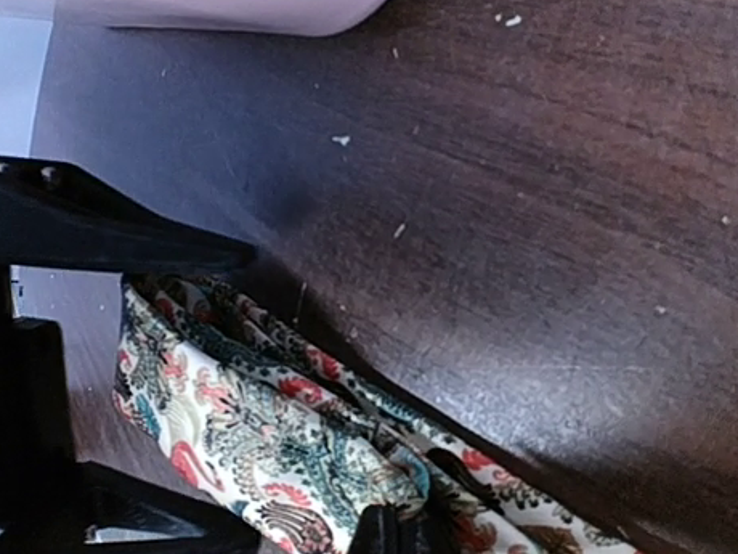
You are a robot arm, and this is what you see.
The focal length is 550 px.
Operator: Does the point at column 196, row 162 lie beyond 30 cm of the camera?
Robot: no
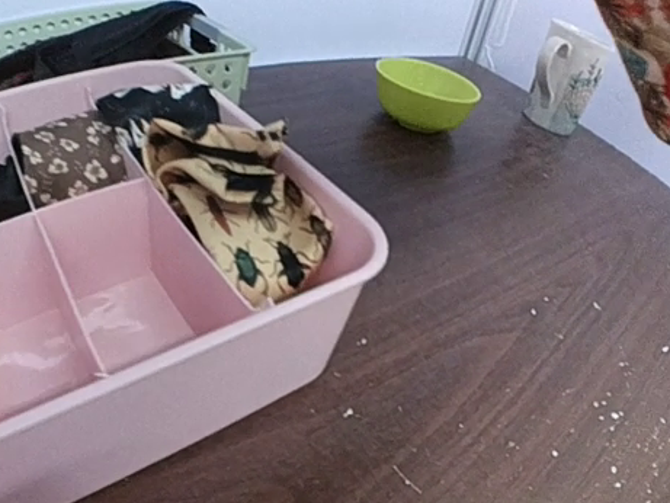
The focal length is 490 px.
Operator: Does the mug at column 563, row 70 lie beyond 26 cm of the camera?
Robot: yes
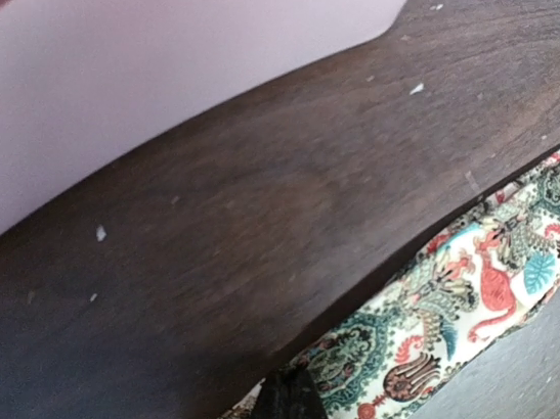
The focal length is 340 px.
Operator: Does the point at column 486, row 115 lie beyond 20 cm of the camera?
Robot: no
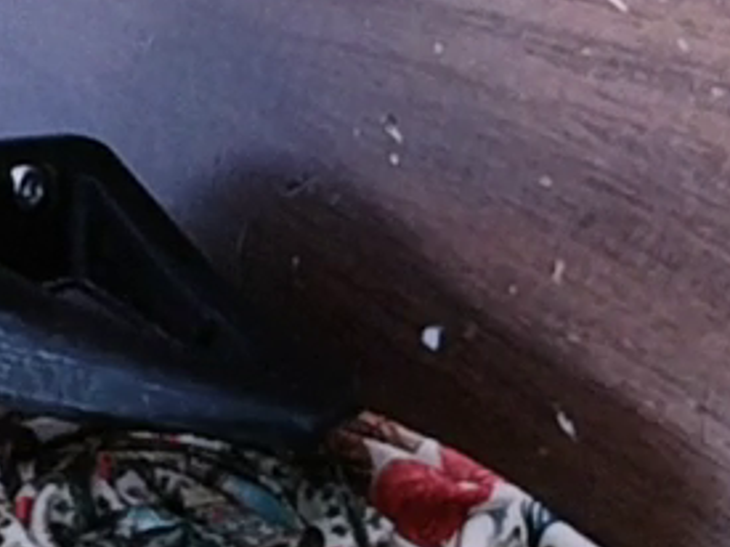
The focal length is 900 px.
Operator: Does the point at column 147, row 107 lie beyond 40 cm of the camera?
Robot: no
